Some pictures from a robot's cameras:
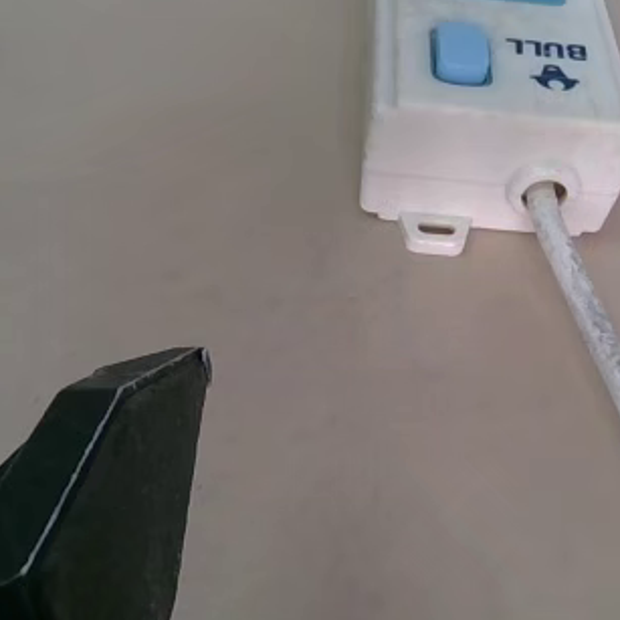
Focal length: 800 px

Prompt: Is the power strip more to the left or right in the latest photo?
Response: right

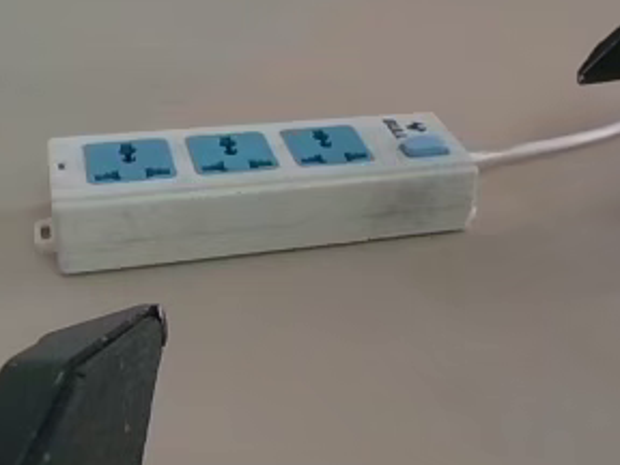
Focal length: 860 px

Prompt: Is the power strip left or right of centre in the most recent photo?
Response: left

